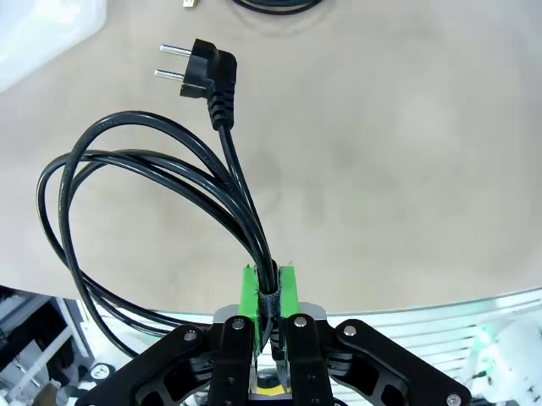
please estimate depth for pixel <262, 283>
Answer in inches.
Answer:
Depth: 5.3 in.
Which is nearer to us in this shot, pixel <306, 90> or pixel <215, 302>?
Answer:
Pixel <306, 90>, I think.
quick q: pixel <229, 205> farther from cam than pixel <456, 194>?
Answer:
Nope
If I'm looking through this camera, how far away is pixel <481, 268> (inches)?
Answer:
Looks like 11.5 in.
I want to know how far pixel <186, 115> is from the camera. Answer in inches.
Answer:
Roughly 11.1 in.
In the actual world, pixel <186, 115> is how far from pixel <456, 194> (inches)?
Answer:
About 11.1 in, straight-line.
